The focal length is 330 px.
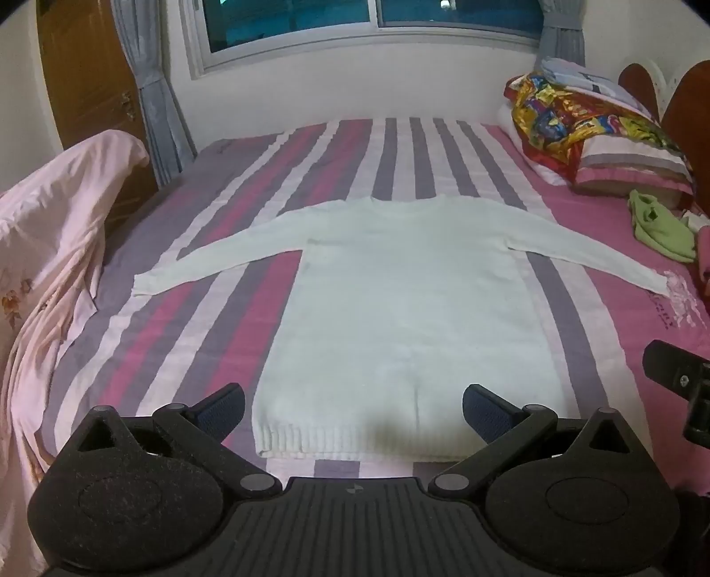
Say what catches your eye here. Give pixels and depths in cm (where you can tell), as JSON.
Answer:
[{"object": "pink quilt", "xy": [49, 249]}, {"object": "white knitted sweater", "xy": [400, 289], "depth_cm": 49.9}, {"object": "bed sheet", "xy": [337, 151], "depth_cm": 102.2}]

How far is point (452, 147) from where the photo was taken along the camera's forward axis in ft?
3.184

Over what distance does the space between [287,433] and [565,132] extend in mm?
908

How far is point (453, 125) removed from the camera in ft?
3.815

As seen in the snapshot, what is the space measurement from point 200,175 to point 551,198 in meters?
1.109

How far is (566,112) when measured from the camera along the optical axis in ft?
2.140

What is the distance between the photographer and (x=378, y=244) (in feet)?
1.927

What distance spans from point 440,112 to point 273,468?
145.3 centimetres

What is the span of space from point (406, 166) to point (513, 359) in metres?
0.665

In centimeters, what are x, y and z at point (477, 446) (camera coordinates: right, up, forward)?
(12.8, -14.6, 31.4)

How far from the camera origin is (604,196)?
0.707 metres

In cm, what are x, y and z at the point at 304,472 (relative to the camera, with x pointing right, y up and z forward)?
(-5.4, -17.2, 31.5)

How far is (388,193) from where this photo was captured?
743mm

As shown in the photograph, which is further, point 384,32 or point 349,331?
point 384,32

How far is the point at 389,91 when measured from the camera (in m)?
1.213

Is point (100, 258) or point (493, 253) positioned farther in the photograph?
point (100, 258)

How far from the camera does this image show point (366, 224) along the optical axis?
25.19 inches

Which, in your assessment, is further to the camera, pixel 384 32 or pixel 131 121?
pixel 131 121
